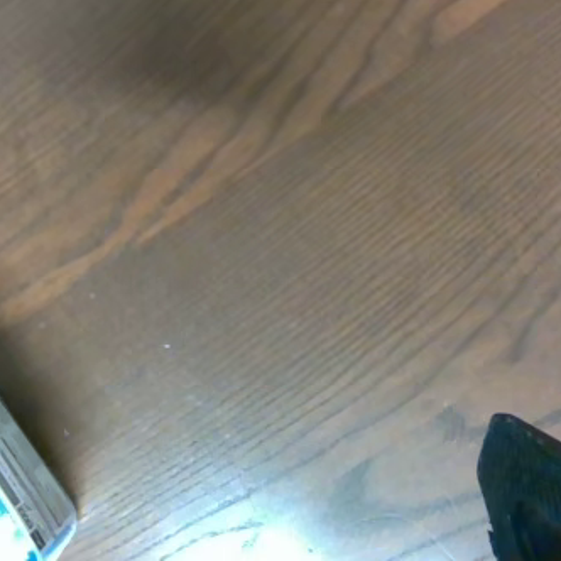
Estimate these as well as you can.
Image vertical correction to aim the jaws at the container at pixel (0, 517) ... down
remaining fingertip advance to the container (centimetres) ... 12.2
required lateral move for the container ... left
